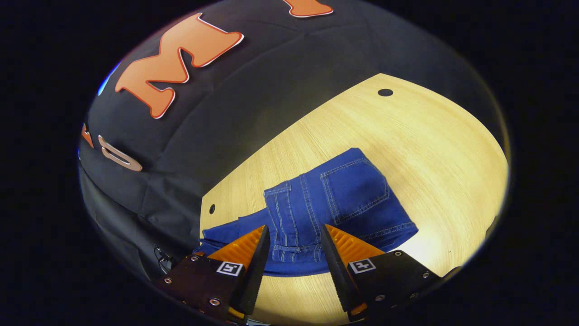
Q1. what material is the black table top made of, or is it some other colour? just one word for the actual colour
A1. tan

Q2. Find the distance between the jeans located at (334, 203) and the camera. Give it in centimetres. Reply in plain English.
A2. 21.4 cm, roughly.

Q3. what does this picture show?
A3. a gripper's view of folded blue jeans lying on a light wood table, with a dark backdrop behind.

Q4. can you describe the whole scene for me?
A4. a two-jawed gripper with orange inner parts reaches over some folded blue denim on a light wooden table. behind the table there's dark fabric with big orange letters on it, and the round fisheye view is surrounded by black.

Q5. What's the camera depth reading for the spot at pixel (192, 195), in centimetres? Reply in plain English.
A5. The camera is 62.8 cm from the spot at pixel (192, 195).

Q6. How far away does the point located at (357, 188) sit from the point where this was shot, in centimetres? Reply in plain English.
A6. Its depth is about 21.1 cm.

